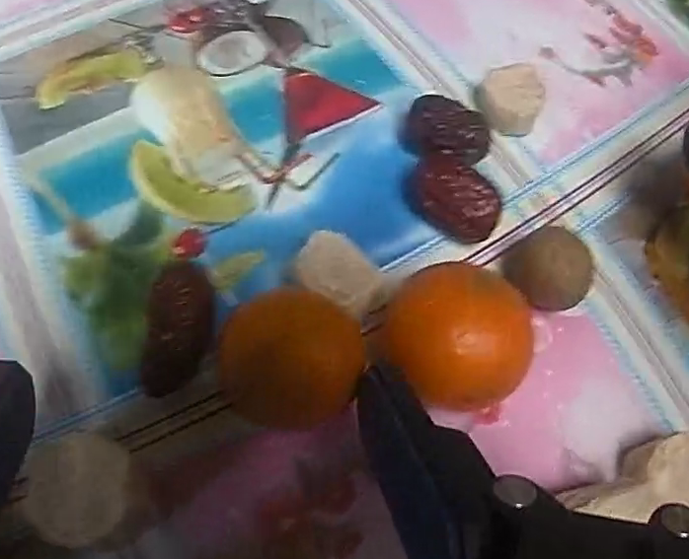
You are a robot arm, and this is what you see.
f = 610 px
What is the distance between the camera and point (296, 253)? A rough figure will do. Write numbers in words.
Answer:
sixteen centimetres
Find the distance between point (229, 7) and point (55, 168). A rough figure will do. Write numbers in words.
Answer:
nine centimetres
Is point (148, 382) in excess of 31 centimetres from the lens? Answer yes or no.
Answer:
no
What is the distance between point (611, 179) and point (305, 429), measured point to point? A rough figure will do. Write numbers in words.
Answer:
thirteen centimetres
